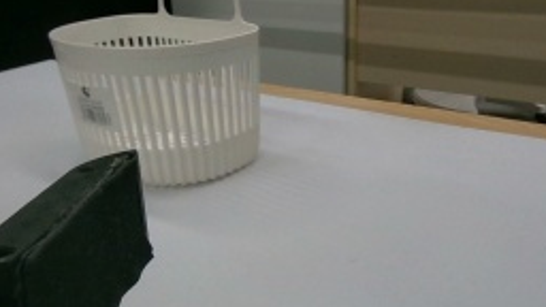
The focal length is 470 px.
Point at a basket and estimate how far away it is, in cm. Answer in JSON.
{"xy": [163, 103], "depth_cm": 30.0}
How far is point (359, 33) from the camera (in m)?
1.559
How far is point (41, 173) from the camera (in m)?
0.354
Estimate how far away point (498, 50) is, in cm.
136.8
